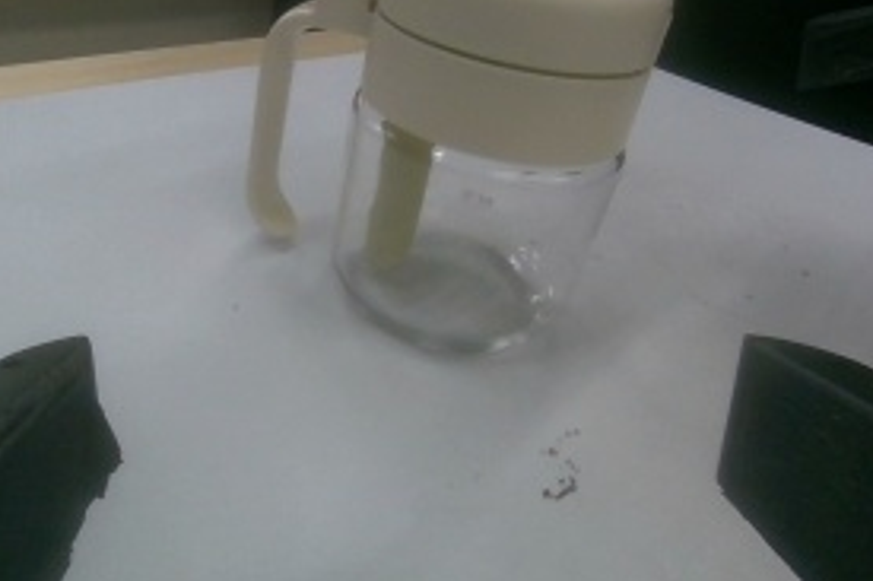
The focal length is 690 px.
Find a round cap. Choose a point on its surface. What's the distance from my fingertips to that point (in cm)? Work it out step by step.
Where the fingertips would meet: pixel (402, 360), depth ≈ 11.2 cm
Round cap: pixel (550, 7), depth ≈ 16.1 cm
Ahead = object depth - fingertip depth = 16.1 - 11.2 = 4.9 cm
Right of the fingertips ≈ 4.0 cm
Down from the fingertips ≈ -8.0 cm
Distance = √(ahead² + right² + down²) = √(4.9² + 4.0² + (-8.0)²) = 10.2 cm
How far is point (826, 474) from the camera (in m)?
0.066
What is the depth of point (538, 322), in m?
0.228
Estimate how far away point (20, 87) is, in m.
0.396
